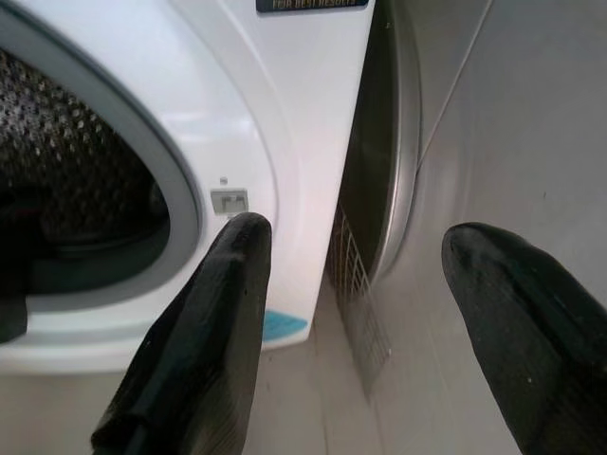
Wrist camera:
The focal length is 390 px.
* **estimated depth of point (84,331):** 438 millimetres
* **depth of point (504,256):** 73 millimetres
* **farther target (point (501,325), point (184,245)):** point (184,245)
